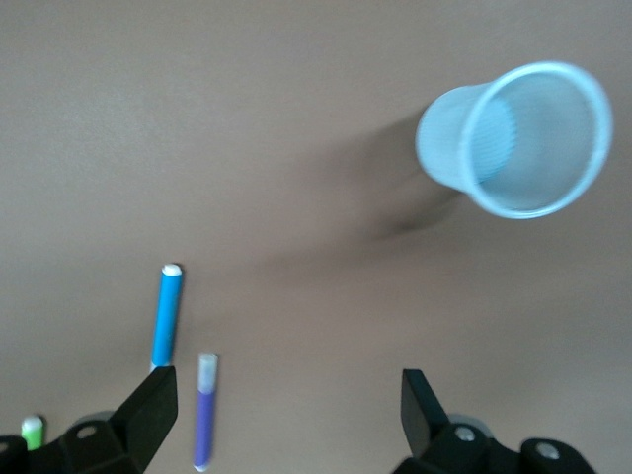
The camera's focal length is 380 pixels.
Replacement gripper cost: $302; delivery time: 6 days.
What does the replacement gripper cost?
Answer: The replacement gripper costs $302.
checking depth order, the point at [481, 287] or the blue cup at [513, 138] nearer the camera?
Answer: Should be the blue cup at [513, 138].
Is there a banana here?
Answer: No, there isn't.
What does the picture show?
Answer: A light blue mesh cup and a few colored markers rest on a plain grayish-brown surface, with black gripper fingers at the bottom edge.
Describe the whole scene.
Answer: A light blue mesh cup stands at the upper right of a plain grayish-brown surface, casting a soft shadow to its left. Blue, purple and green markers are at the lower left, with the green one partly hidden. Two black gripper fingers reach in from the bottom.
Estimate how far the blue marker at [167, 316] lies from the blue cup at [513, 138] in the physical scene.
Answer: My estimate is 333mm.
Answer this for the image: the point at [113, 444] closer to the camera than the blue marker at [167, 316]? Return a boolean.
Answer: true
